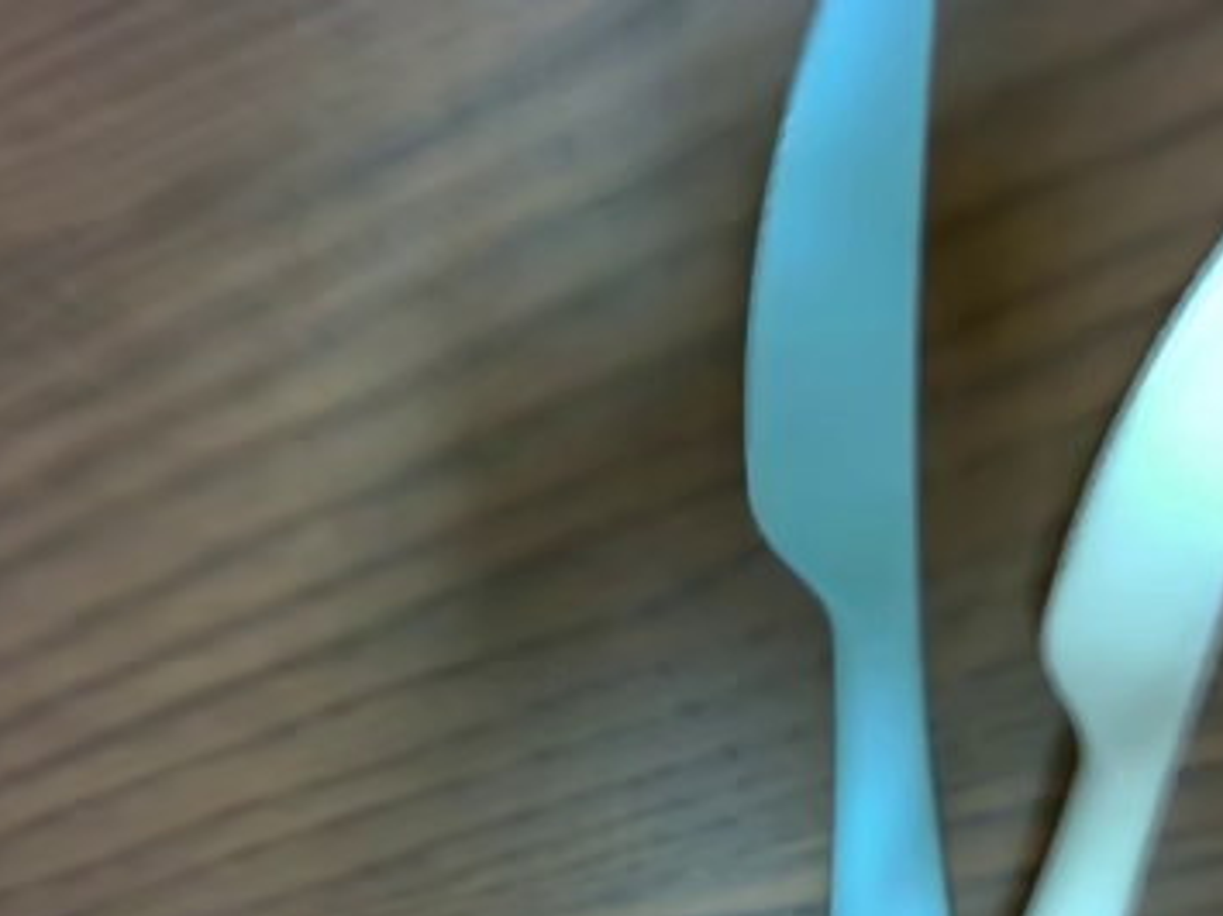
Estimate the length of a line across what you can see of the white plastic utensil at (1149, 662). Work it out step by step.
Actual size ≈ 2.6 cm
Edge pixels: (1046, 629), (1207, 681)
Size in the image = √((1207 - 1046)² + (681 - 629)²) = 169 px
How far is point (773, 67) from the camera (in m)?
0.13
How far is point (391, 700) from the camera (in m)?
0.17
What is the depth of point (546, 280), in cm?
14.4
